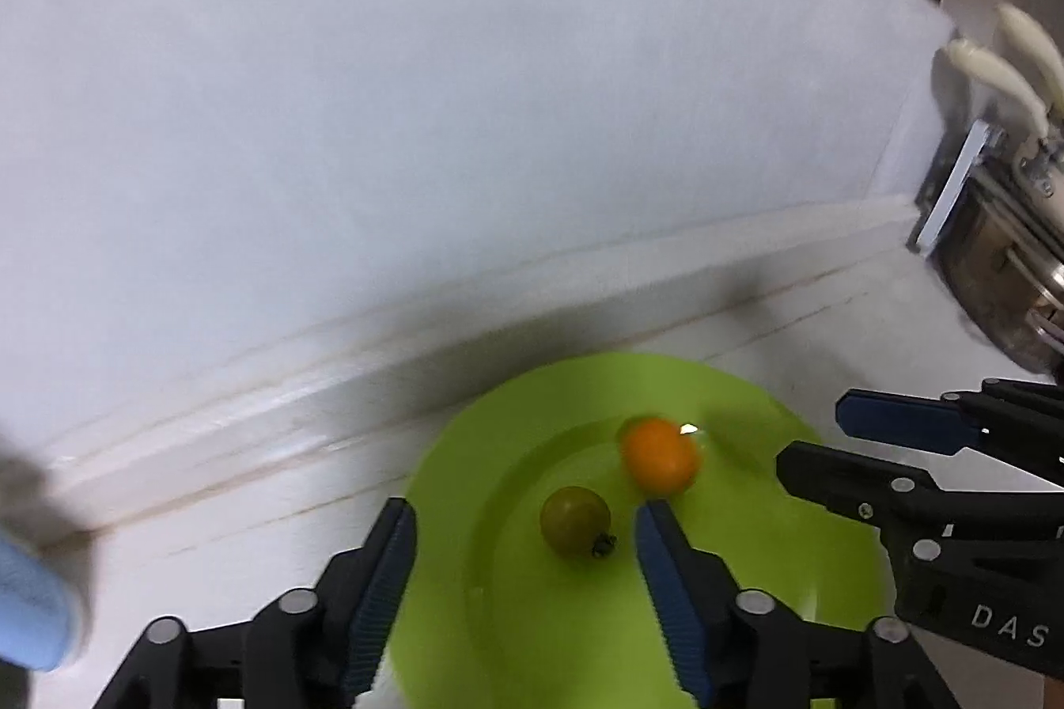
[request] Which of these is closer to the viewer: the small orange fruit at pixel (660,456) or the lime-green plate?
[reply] The lime-green plate
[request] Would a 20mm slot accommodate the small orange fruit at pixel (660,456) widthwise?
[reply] No
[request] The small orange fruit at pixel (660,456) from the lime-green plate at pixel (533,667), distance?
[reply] 101mm
